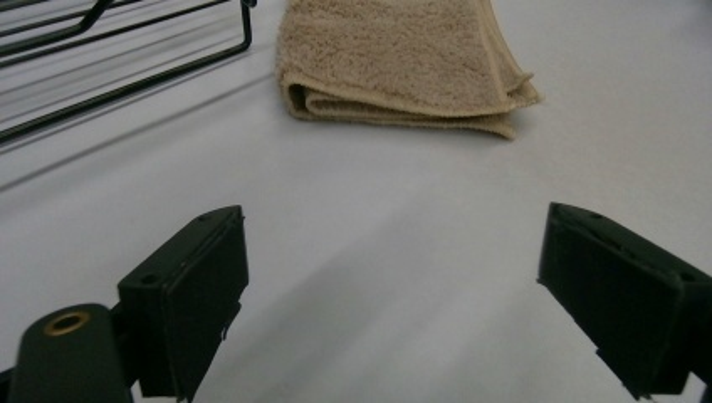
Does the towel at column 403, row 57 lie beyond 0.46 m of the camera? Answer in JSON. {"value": false}
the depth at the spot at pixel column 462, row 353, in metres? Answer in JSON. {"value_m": 0.131}
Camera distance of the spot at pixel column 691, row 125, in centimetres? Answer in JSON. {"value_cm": 21.6}
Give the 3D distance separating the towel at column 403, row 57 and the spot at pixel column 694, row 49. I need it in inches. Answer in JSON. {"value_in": 9.2}
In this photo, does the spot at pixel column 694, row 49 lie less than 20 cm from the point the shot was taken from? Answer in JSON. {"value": false}
